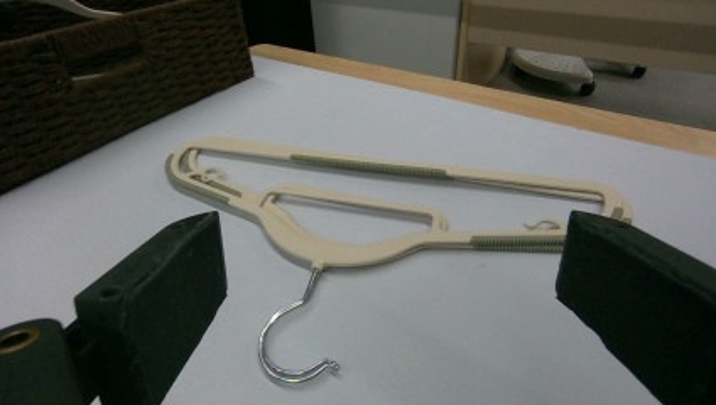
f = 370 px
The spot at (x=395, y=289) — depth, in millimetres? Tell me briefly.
From the viewpoint of this photo, the spot at (x=395, y=289) is 246 mm away.
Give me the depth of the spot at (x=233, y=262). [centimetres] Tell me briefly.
Along the camera's viewing axis, the spot at (x=233, y=262) is 27.5 cm out.
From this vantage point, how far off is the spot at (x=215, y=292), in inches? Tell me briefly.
In camera coordinates, the spot at (x=215, y=292) has a depth of 3.3 in.
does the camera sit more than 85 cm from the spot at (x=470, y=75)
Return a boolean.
true
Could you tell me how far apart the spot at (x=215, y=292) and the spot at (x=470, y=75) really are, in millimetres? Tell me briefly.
Going straight from the spot at (x=215, y=292) to the spot at (x=470, y=75) covers 1687 mm.
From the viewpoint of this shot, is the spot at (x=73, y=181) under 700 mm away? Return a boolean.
true
